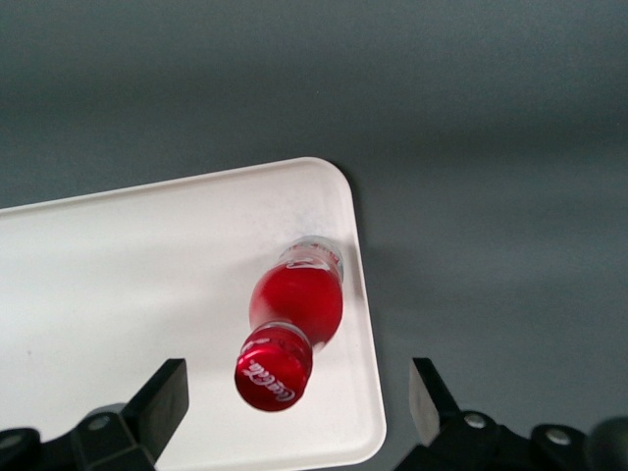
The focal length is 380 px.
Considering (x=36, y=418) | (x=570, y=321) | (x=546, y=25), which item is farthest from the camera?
(x=36, y=418)

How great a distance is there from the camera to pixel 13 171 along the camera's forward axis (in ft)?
1.047

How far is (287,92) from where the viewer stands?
0.304 metres

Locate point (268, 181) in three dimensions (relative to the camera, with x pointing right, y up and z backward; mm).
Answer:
(-41, 45, -312)

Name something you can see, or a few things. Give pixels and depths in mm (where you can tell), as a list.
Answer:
- coke bottle [291, 317]
- cream-white tray [118, 264]: 324 mm

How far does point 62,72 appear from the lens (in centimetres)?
30.8

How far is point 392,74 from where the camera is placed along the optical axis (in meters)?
0.300

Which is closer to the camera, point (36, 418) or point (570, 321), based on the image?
point (570, 321)

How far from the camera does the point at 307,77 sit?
302 mm

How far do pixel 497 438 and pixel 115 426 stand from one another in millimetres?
94

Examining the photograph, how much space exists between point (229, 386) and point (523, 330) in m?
0.260

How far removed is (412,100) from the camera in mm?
301

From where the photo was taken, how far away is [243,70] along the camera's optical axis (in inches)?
11.93

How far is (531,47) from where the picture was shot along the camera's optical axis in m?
0.294

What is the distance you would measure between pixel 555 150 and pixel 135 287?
1.210 ft

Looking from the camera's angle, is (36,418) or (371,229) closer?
(371,229)

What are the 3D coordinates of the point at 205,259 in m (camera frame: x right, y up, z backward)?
(-0.096, -0.020, -0.321)

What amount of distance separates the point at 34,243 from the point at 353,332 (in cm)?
28.6
